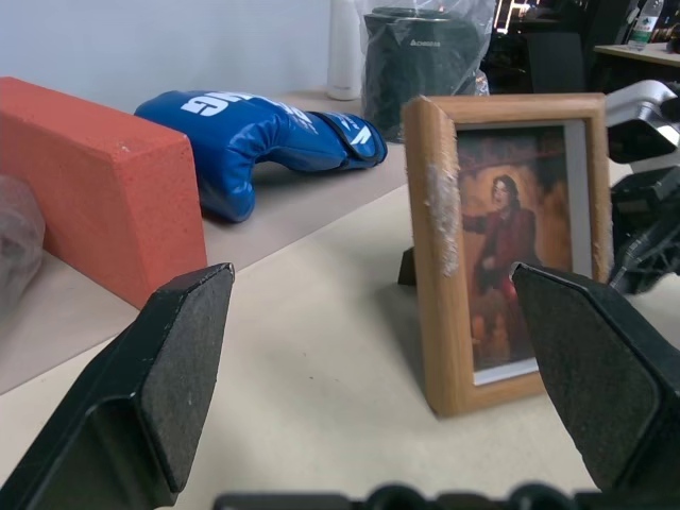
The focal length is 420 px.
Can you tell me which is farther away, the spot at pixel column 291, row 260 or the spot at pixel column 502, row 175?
the spot at pixel column 291, row 260
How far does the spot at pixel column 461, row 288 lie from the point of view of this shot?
~20.2 centimetres
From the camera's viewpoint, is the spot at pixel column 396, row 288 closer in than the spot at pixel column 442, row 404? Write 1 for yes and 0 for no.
0
